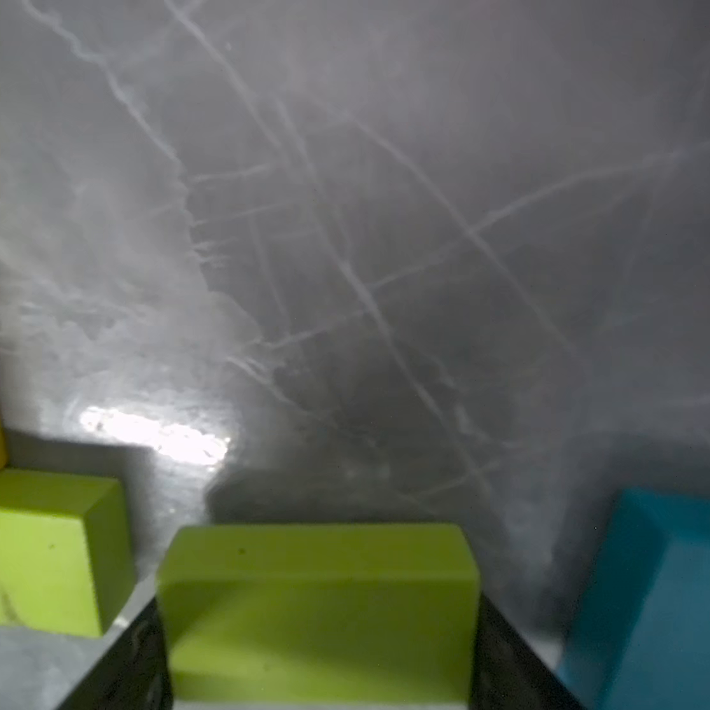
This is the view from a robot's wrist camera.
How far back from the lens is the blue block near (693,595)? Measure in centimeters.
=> 8 cm or so.
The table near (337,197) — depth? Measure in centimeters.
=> It's about 8 cm away.
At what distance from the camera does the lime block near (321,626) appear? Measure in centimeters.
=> It's roughly 8 cm from the lens.
